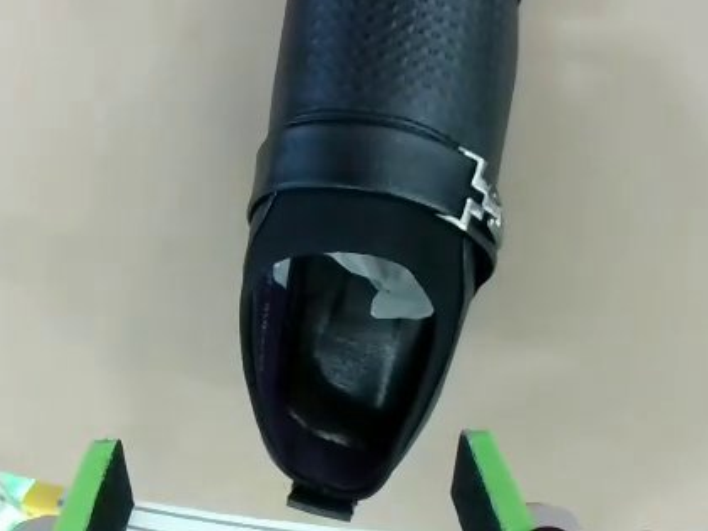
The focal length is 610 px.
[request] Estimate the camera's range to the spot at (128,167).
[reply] 27.0 centimeters
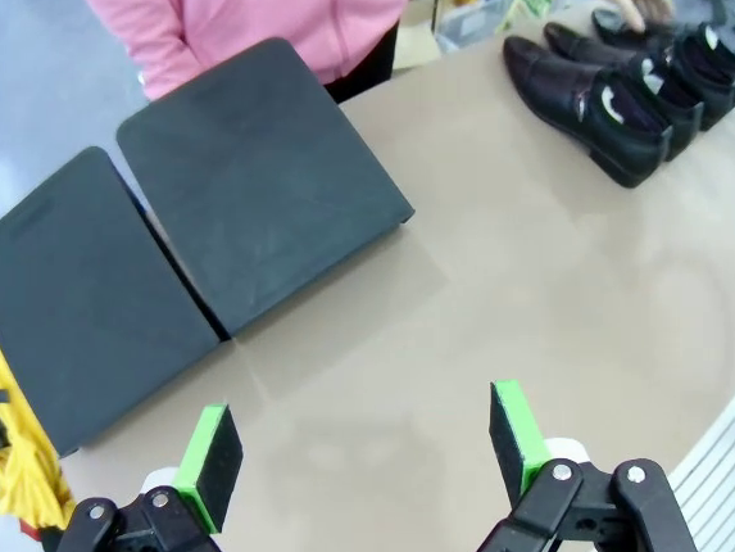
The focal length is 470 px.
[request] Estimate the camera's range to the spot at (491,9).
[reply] 169.8 centimeters
